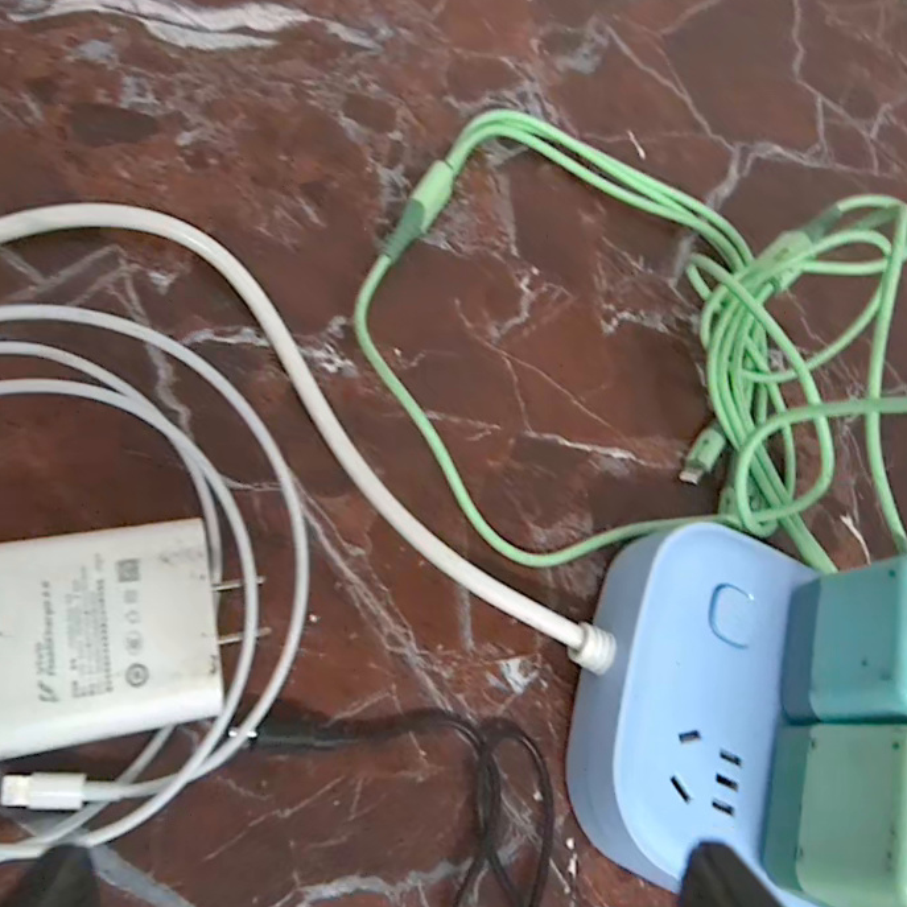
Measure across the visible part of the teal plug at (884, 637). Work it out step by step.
Real size ≈ 4.1 cm
Endpoints: (878, 723), (891, 559)
Size in pixels = sqrt((891 - 878)^2 + (723 - 559)^2) = 165 px
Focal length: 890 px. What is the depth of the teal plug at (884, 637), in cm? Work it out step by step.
Distance = focal length * real size / size in pixels = 890 * 4.1 / 165 = 22.1 cm
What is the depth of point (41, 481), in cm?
24.2
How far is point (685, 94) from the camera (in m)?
0.38
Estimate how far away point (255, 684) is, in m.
0.24
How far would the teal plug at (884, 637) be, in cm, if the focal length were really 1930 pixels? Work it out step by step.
Distance = focal length * real size / size in pixels = 1930 * 4.1 / 165 = 48.0 cm
